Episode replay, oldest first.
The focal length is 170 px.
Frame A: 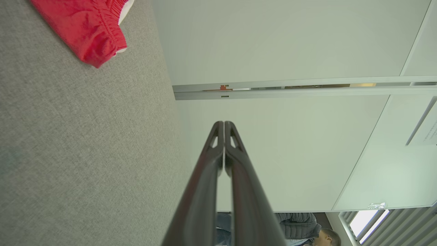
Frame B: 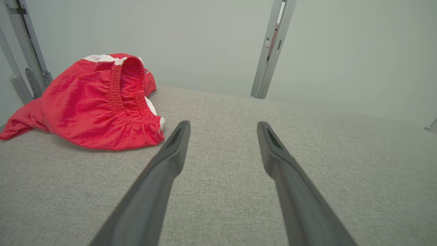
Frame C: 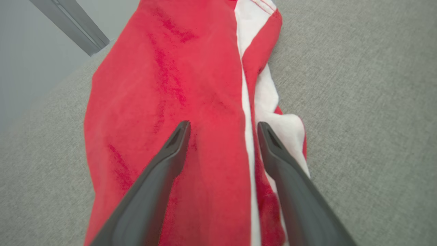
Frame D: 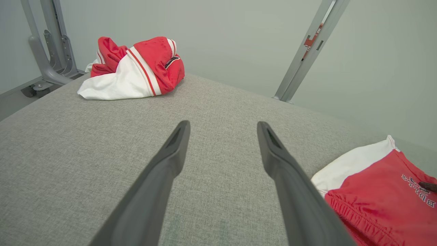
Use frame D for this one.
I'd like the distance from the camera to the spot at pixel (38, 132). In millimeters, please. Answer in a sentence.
Along the camera's viewing axis, the spot at pixel (38, 132) is 203 mm out.
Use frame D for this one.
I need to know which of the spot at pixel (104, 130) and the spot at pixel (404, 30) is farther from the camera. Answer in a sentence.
For the spot at pixel (104, 130) versus the spot at pixel (404, 30), the deeper object is the spot at pixel (404, 30).
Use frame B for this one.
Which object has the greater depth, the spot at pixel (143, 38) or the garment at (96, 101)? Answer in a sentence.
Of the spot at pixel (143, 38) and the garment at (96, 101), the one sitting further away is the spot at pixel (143, 38).
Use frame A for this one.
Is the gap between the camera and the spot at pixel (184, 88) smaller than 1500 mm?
Yes
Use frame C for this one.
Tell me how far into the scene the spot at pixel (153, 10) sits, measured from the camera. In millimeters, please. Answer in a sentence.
Relative to the camera, the spot at pixel (153, 10) sits at a depth of 158 mm.
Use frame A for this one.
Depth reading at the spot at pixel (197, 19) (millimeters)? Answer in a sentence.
Measured from the camera, the spot at pixel (197, 19) is 601 mm away.
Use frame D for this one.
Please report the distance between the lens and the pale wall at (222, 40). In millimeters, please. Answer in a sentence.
The pale wall at (222, 40) has a depth from the camera of 638 mm.
